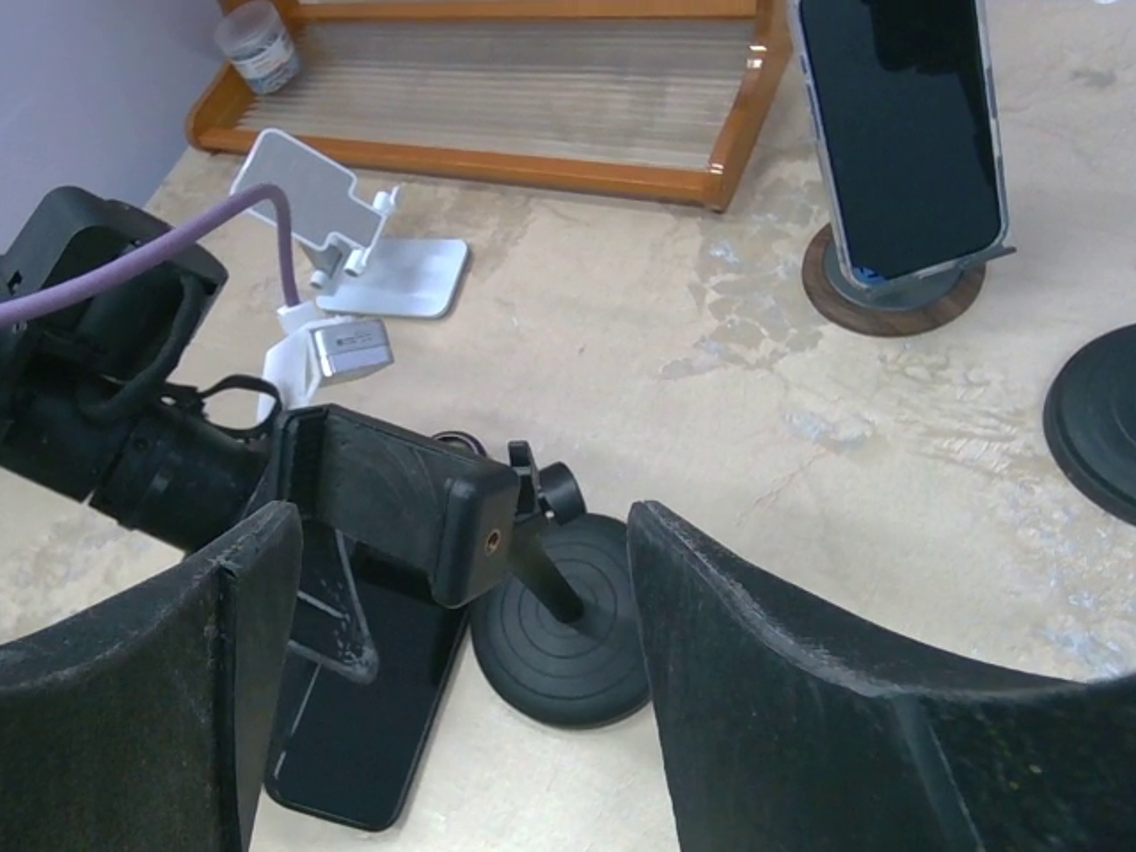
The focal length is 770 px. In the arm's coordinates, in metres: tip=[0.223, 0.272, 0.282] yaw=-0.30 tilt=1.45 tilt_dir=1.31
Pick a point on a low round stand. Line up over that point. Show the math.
Low round stand: at (883, 311)
Where the gripper would land: (662, 748)
Offset right in the image ≈ 0.149 m
Offset up in the image ≈ 0.215 m
Image right, in the arm's axes = (cos(yaw), sin(yaw)) = (cos(-0.30), sin(-0.30)) = (0.955, -0.296)
Image up, in the arm's axes = (-sin(yaw), cos(yaw)) = (0.296, 0.955)
Move = offset right × image right + offset up × image up = 0.149 × (0.955, -0.296) + 0.215 × (0.296, 0.955) = (0.206, 0.161) m
Target = tip + move = (0.223, 0.272) + (0.206, 0.161) = (0.429, 0.433) m
Length of the move = √(0.206² + 0.161²) = 0.261 m
Lined up before the move (within 0.02 m)? 0.261 ≥ 0.02, so no
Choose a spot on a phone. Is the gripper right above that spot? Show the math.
Phone: at (893, 54)
Where the gripper would land: (662, 748)
Offset right in the image ≈ 0.155 m
Offset up in the image ≈ 0.257 m
Image right, in the arm's axes = (cos(yaw), sin(yaw)) = (cos(-0.30), sin(-0.30)) = (0.955, -0.296)
Image up, in the arm's axes = (-sin(yaw), cos(yaw)) = (0.296, 0.955)
Move = offset right × image right + offset up × image up = 0.155 × (0.955, -0.296) + 0.257 × (0.296, 0.955) = (0.224, 0.200) m
Target = tip + move = (0.223, 0.272) + (0.224, 0.200) = (0.447, 0.472) m
Length of the move = √(0.224² + 0.200²) = 0.300 m
Lined up (within 0.02 m)? 0.300 ≥ 0.02, so no
